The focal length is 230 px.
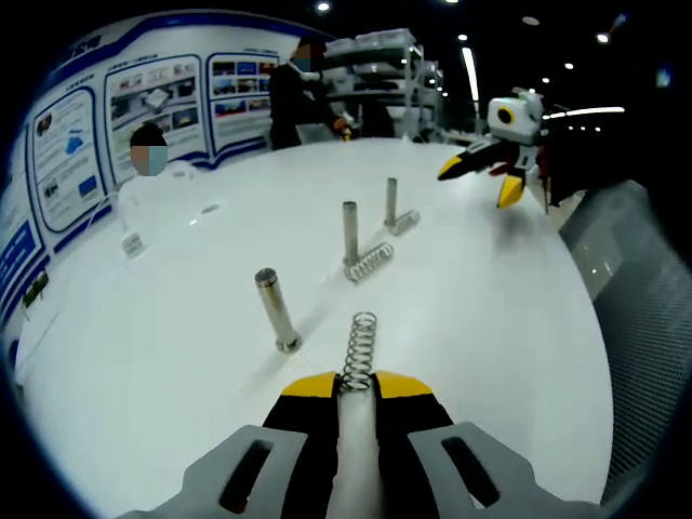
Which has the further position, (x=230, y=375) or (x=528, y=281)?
(x=528, y=281)

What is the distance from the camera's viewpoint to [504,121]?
21.7cm

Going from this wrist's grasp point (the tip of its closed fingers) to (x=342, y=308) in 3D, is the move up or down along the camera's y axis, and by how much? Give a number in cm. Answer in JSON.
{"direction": "up", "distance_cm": 2.6}

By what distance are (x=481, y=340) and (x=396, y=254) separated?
119 mm

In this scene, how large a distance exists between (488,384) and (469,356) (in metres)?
0.024

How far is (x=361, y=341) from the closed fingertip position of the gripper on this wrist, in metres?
0.029

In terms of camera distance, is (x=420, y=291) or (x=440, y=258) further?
(x=440, y=258)

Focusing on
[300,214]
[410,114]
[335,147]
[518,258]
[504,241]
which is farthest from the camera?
[410,114]

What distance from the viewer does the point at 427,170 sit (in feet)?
1.830

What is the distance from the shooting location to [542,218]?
317 mm

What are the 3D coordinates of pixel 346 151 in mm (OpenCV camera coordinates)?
(-19, -462, 855)

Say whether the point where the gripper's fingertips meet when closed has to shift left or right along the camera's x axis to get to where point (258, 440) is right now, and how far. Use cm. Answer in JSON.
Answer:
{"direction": "left", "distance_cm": 3.1}

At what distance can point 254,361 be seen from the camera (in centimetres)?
12.9

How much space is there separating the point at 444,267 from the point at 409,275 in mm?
39

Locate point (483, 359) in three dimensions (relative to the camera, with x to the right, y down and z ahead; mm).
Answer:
(86, 61, 123)

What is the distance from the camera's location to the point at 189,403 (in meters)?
0.097

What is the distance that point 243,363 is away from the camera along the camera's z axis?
12.7 cm

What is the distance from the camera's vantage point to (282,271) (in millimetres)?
207

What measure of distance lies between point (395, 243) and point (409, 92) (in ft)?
7.336

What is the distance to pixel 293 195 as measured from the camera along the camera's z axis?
15.42 inches

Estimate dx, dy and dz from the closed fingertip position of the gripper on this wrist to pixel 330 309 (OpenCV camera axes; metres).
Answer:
(-0.019, -0.026, 0.051)

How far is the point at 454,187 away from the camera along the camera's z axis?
429 millimetres

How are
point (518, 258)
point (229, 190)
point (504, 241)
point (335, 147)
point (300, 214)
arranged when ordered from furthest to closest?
point (335, 147) → point (229, 190) → point (300, 214) → point (504, 241) → point (518, 258)

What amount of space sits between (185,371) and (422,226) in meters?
0.286

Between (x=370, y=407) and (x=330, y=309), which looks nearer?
(x=370, y=407)

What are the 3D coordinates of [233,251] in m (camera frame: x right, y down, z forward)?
(-0.137, -0.016, 0.240)

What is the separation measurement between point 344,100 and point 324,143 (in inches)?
57.75
